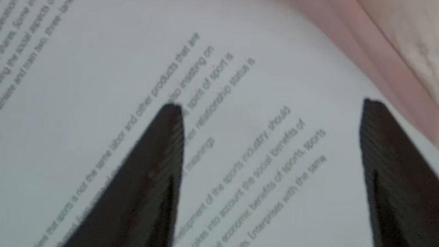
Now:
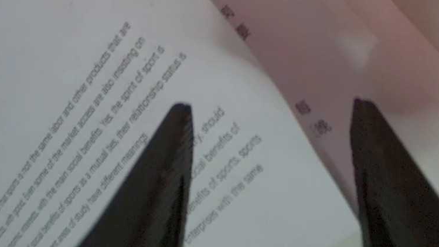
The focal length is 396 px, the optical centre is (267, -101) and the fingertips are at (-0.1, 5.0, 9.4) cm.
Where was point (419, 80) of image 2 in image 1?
[422, 126]
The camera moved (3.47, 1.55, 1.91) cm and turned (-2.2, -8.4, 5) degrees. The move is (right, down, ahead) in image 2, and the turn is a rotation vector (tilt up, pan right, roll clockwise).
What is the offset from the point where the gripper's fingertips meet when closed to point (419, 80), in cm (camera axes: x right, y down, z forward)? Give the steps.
Same point in image 1: (422, 126)
Lens distortion: small
Without the rotation = (422, 126) rotated by (2.2, 8.4, -5) degrees = (510, 105)
Parallax in x = 510 − 419 = 91 px
Pixels from centre = 510 − 267 = 243 px
Depth = (focal length × move right − pixels from centre × move ahead) ÷ parallax = (396 × 3.47 − 243 × 1.91) ÷ 91 = (1374.12 − 464.13) ÷ 91 = 909.99 ÷ 91 = 10.0 cm
Right of the camera ≈ 3.9 cm
Down from the camera ≈ 4.3 cm
From the fingertips = (right, down, depth) − fingertips = (3.9, 4.3, 10.0) − (-0.1, 5.0, 9.4) = (4.0, -0.7, 0.6) cm
Is that point where the fingertips would close? maybe
